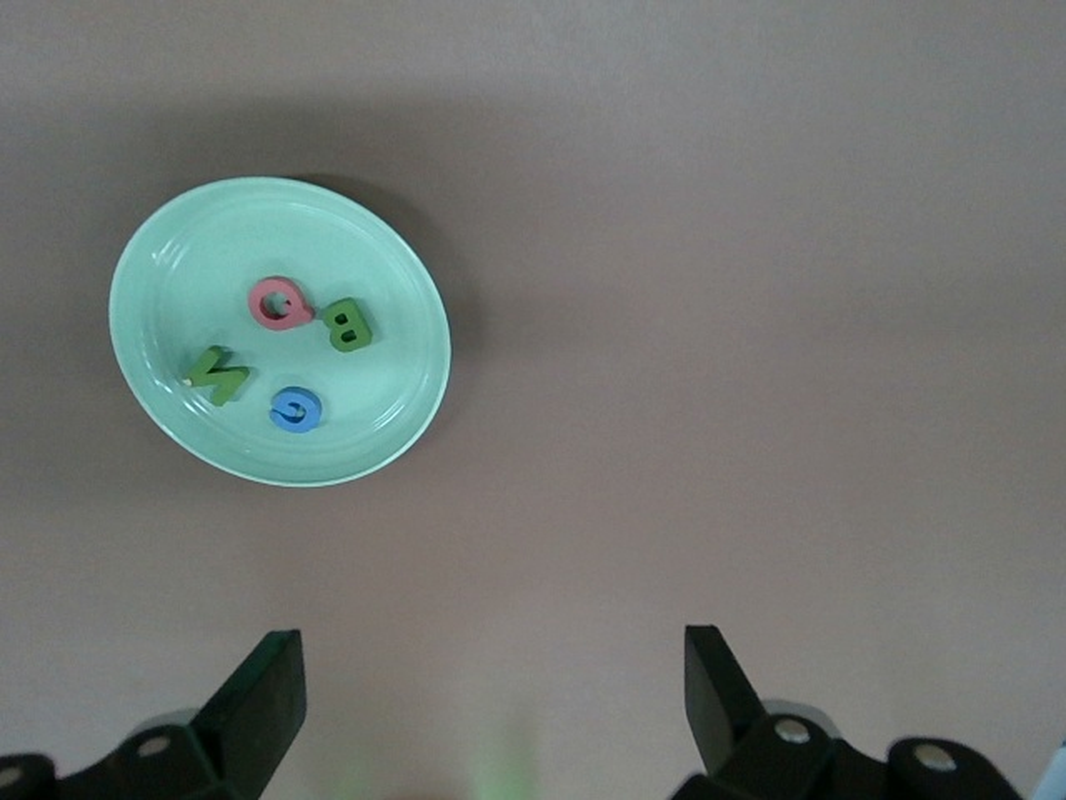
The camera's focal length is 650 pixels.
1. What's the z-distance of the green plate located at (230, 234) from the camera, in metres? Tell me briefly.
The green plate located at (230, 234) has a depth from the camera of 0.375 metres.
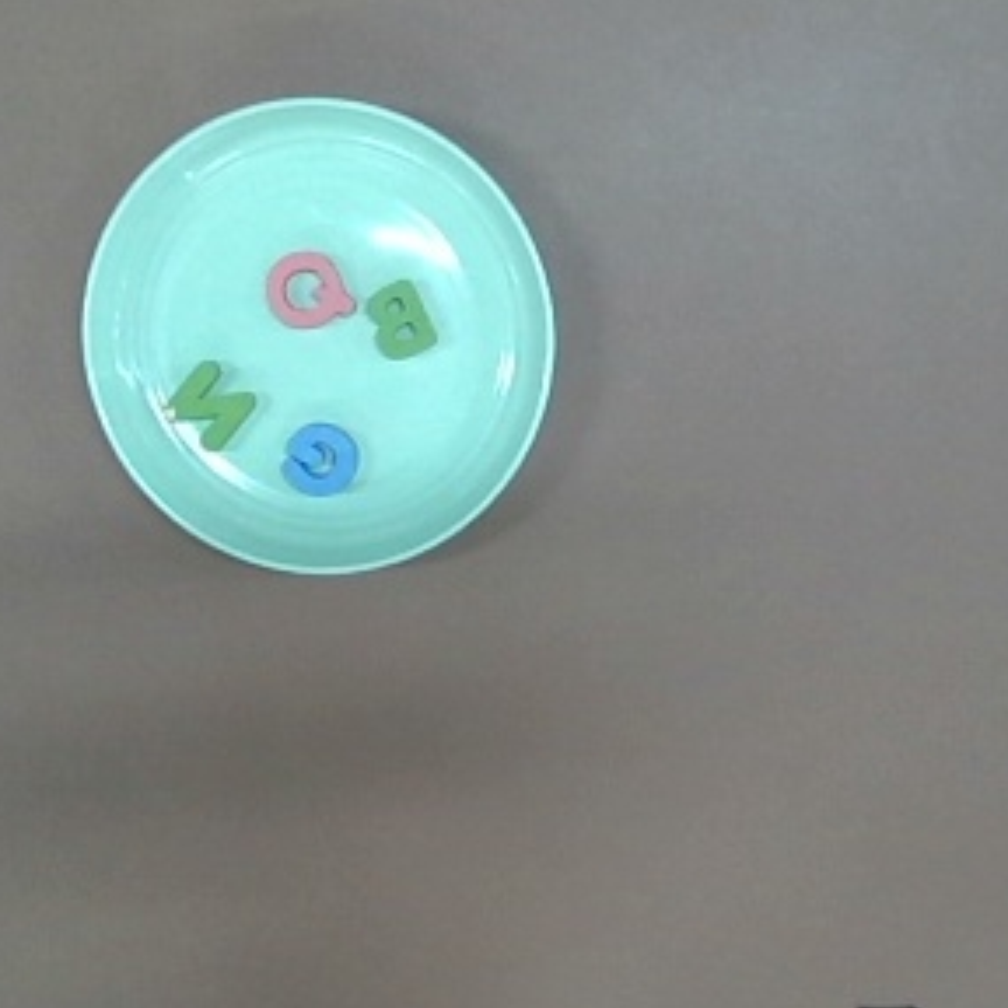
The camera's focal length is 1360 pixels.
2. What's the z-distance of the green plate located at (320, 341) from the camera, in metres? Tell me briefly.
The green plate located at (320, 341) has a depth from the camera of 0.590 metres.
